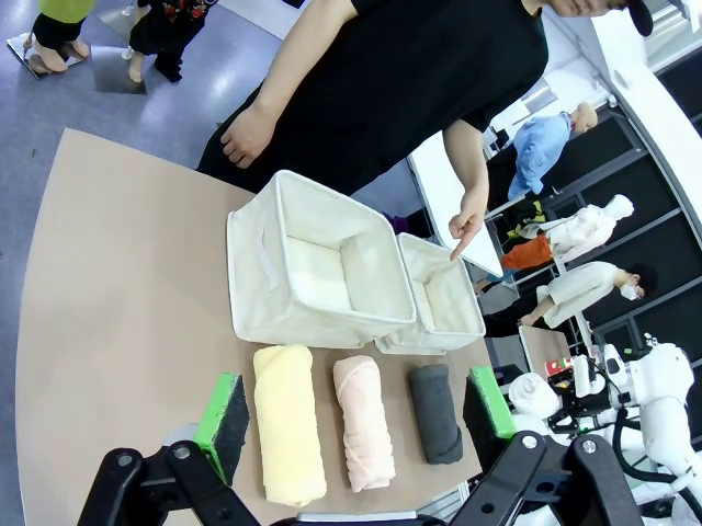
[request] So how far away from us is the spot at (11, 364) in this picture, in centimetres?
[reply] About 83.9 cm.
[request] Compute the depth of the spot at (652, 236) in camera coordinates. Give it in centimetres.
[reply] Close to 360.2 cm.
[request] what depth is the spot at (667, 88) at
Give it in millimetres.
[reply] Somewhere near 3307 mm.
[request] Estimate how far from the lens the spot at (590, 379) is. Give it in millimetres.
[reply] Estimated at 604 mm.
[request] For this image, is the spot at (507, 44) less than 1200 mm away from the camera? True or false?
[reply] true
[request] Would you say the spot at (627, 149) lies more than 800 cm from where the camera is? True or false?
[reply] false
